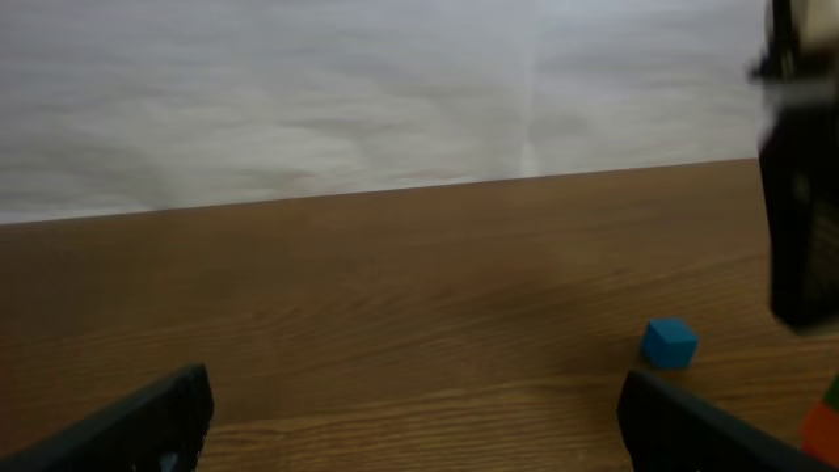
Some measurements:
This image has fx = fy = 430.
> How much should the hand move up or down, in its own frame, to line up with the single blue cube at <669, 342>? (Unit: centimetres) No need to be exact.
Shift 13 cm down.
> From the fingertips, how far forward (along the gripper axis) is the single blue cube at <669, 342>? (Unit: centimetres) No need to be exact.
Around 19 cm forward.
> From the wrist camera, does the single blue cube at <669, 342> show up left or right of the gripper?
The answer is right.
